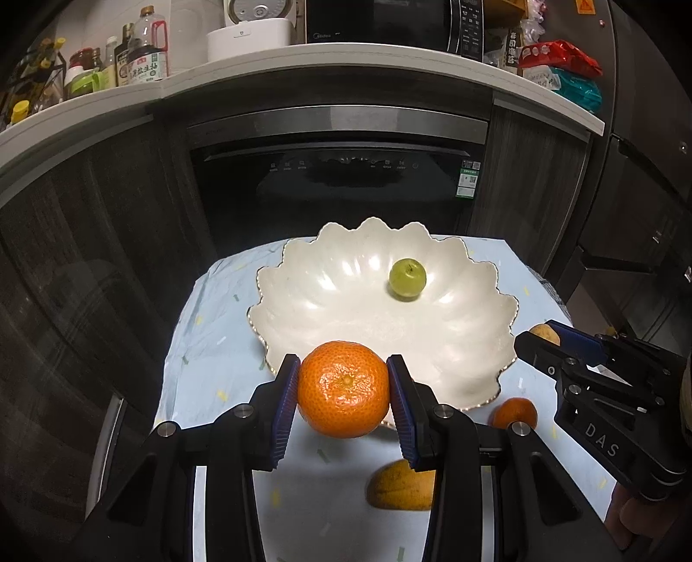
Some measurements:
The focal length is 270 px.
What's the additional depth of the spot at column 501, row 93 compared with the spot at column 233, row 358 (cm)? 5.2
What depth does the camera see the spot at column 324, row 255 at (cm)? 34.4
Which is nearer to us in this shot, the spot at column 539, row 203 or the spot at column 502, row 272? spot at column 502, row 272
